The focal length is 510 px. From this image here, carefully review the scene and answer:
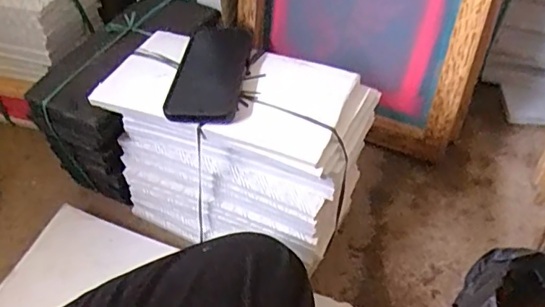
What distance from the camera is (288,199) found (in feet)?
1.923

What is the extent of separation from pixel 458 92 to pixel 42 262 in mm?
608

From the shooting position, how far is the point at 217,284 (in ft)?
1.582

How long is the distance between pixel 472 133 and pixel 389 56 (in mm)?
184

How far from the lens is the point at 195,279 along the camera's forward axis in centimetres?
48.5

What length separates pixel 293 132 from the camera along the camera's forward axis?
0.583 m

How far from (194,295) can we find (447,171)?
0.447 meters

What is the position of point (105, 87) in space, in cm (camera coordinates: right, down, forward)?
(-19.7, -7.7, 60.0)

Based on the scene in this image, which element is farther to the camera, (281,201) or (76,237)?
(76,237)

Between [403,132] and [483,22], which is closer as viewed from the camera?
[483,22]

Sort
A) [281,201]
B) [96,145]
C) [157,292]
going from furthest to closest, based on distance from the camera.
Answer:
[96,145] → [281,201] → [157,292]

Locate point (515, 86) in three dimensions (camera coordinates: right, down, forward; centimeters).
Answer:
(39.2, -10.8, 82.0)

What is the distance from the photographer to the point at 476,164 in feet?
2.505

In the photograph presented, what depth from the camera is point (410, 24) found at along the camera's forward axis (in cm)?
72.0

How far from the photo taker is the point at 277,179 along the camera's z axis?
60.2cm

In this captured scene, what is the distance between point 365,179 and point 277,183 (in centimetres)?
19.8

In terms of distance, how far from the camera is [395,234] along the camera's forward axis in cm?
70.9

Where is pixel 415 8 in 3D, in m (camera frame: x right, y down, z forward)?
(0.199, -0.201, 0.707)

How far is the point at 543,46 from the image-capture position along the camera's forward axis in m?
0.788

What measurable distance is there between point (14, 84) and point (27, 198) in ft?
0.596

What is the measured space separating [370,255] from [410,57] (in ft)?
0.953

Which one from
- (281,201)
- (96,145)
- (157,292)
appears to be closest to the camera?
(157,292)

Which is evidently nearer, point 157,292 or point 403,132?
point 157,292
